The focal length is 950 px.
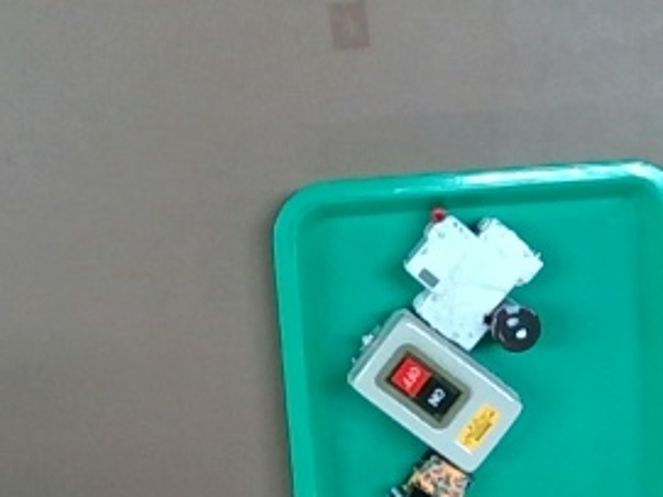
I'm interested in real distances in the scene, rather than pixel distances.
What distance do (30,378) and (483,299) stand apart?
30.1 cm

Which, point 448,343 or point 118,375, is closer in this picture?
point 448,343

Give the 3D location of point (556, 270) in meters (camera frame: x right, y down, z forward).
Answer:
(0.149, 0.015, 0.627)

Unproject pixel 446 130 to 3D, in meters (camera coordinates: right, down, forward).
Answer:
(0.075, -0.076, 0.622)

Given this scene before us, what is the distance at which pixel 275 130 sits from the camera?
2.032ft

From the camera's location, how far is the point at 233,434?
633mm

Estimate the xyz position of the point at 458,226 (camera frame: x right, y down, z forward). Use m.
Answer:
(0.080, -0.013, 0.595)

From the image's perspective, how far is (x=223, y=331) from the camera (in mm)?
628

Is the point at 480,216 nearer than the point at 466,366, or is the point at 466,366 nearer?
the point at 466,366

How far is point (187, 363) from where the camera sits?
2.064 feet

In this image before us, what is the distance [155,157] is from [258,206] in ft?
0.240

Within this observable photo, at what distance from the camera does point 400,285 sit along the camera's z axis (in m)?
0.624

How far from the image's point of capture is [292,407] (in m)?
0.604

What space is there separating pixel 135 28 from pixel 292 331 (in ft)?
0.714

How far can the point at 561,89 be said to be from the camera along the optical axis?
62.1 centimetres

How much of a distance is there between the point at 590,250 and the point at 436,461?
6.78 inches

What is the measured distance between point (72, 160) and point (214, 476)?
228mm

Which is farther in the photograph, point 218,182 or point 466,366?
point 218,182

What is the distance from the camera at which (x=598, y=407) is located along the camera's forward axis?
63.4cm

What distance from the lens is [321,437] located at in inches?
24.35

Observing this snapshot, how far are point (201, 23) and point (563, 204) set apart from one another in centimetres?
26.2
